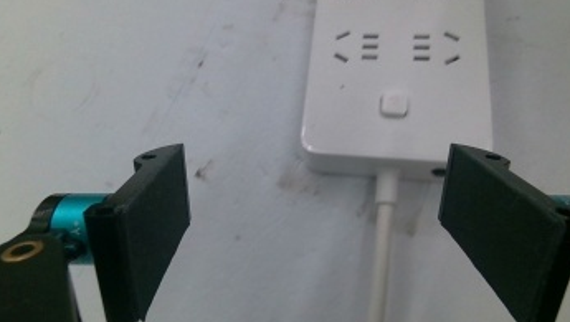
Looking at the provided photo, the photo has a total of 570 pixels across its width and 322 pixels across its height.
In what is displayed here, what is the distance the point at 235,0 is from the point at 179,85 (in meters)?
0.073

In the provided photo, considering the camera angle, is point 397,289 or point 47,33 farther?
point 47,33

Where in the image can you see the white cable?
(380, 253)

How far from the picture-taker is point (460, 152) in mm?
98

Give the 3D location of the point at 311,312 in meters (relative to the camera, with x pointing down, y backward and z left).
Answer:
(0.074, -0.174, -0.013)

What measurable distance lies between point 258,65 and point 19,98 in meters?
0.174

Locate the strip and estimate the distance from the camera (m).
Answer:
(395, 70), 0.178 m

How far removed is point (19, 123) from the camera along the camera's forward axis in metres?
0.243

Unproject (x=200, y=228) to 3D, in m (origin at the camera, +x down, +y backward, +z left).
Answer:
(0.037, -0.197, 0.046)

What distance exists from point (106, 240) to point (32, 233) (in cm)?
2.1

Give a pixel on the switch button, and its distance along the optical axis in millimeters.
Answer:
[395, 104], 170 millimeters

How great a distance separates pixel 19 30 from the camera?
0.274 m

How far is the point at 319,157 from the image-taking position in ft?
0.572

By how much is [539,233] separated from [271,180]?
142 mm

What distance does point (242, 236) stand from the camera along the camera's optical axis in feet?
0.631

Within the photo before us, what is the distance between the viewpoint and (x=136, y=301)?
0.074 metres

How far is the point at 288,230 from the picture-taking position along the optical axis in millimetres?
190

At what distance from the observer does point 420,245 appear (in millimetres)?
177

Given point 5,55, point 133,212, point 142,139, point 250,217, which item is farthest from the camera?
point 5,55

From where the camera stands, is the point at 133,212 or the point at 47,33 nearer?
the point at 133,212
